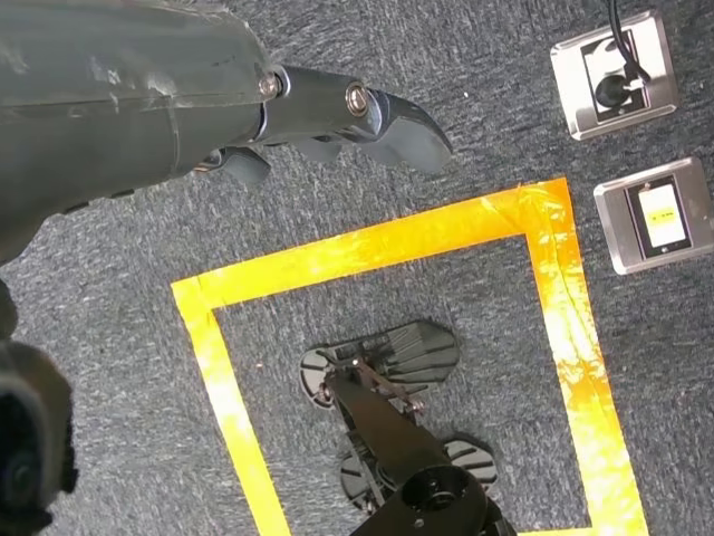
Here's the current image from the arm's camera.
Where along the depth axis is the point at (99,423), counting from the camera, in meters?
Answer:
The depth is 0.691 m.
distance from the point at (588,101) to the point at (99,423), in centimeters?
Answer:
I get 75.5 cm.
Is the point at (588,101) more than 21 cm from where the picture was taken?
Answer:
yes
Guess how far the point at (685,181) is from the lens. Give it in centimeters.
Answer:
Looks like 48.1 cm.
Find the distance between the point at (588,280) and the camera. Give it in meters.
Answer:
That's 0.518 m.
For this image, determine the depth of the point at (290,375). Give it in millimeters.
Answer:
611 mm from the camera.
